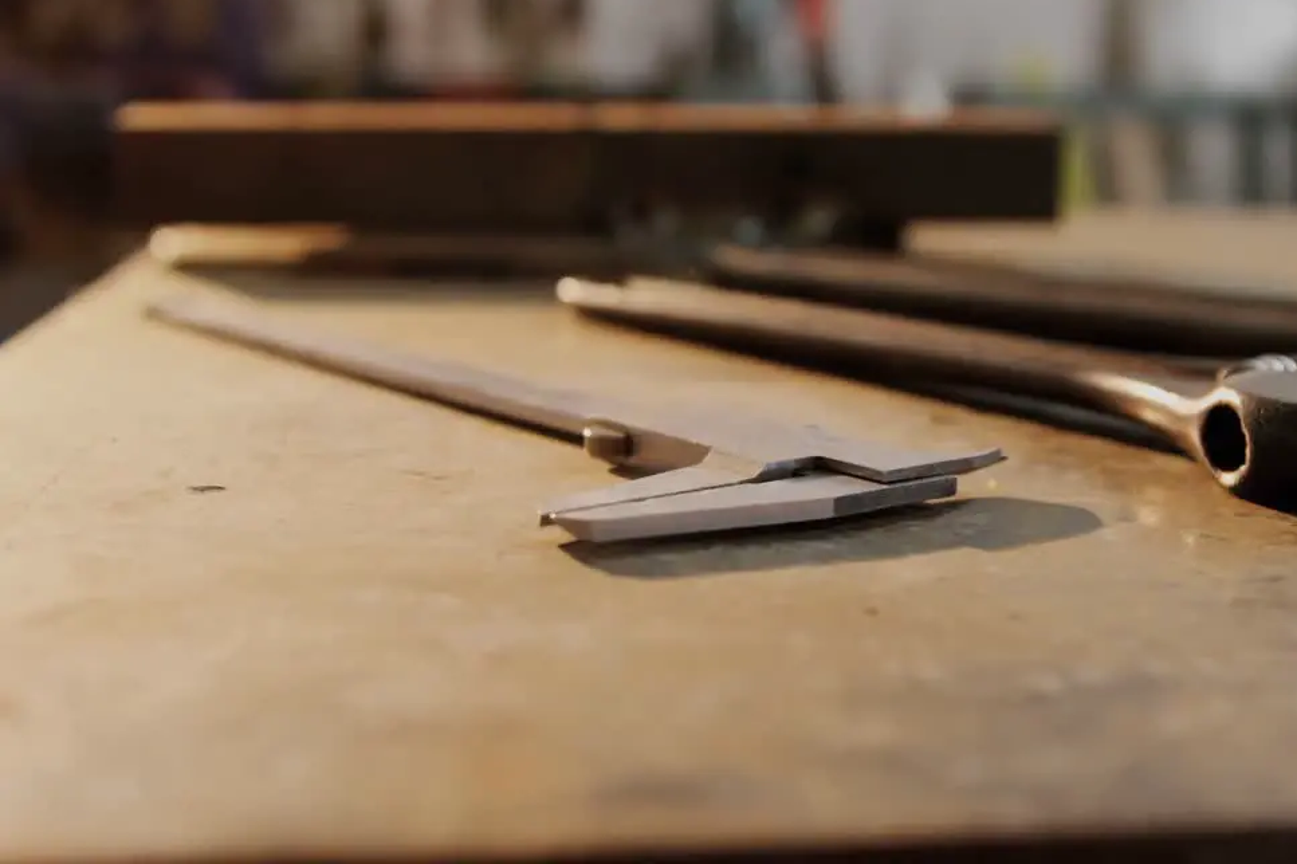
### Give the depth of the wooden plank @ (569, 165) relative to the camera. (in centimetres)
That's 107.3 centimetres.

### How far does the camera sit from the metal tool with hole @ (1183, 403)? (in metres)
It's roughly 0.640 metres from the lens.

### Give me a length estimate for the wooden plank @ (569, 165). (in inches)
That's around 14.6 inches.

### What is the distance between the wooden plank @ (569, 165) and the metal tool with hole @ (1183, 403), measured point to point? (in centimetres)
Around 48.2 centimetres, point to point.

